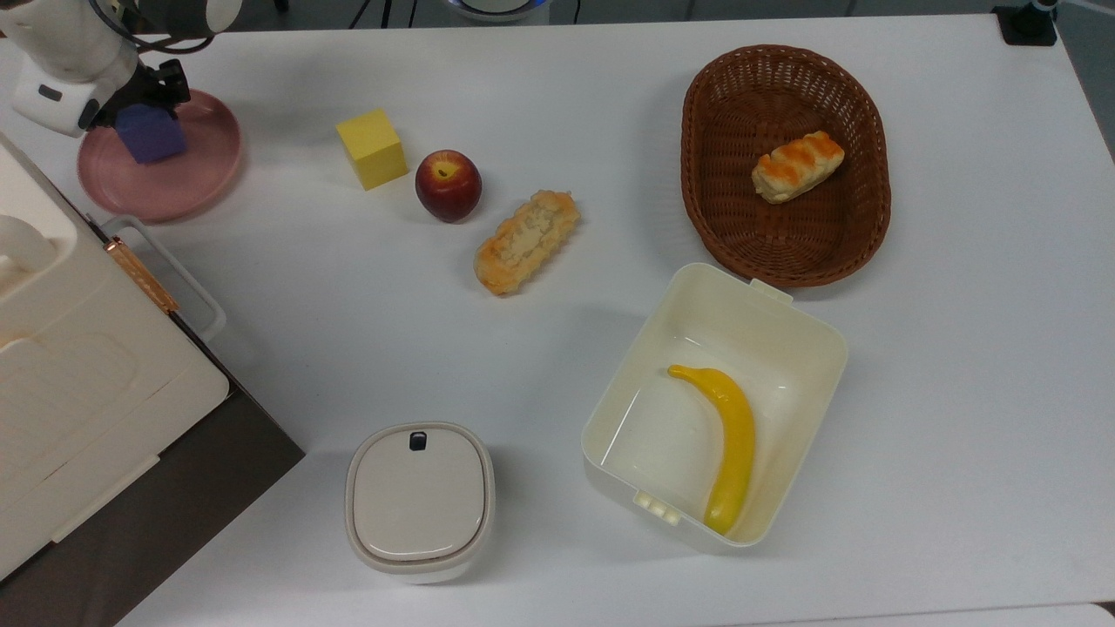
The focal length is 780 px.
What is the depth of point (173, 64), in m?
0.873
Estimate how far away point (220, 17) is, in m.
0.707
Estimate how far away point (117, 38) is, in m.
0.734
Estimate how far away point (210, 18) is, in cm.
70.0
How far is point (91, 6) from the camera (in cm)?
67.3
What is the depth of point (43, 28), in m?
0.643
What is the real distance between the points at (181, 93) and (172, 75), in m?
0.033
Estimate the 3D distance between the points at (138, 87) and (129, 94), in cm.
1.5
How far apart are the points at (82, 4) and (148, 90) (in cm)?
21.8
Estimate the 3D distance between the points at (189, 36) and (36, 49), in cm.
12.3
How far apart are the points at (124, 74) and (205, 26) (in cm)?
12.9
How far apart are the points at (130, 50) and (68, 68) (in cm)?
6.6
